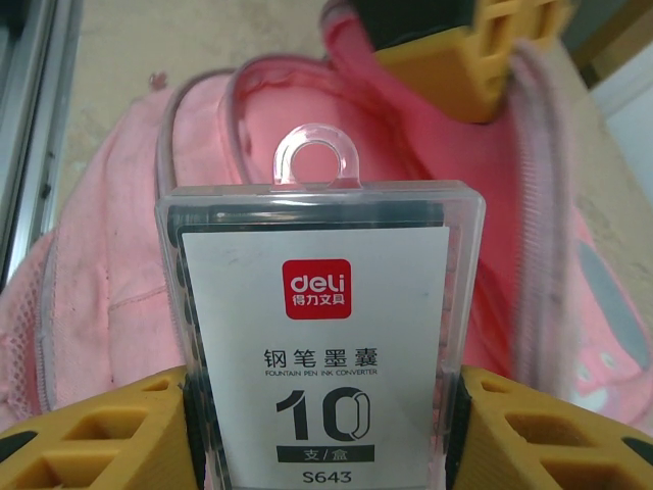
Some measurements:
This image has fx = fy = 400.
pixel (431, 439) depth estimate (inches): 3.3
sensor-to-pixel (432, 368) distance (inches): 3.0
distance from camera to the box at (317, 306) (inches): 2.9
distance from camera to pixel (206, 227) (inches): 2.7
pixel (298, 278) camera range (inches): 2.8
camera range to pixel (294, 347) (inches): 3.0
measured depth of pixel (502, 100) (inches): 4.5
pixel (317, 46) z distance from camera (inches): 17.3
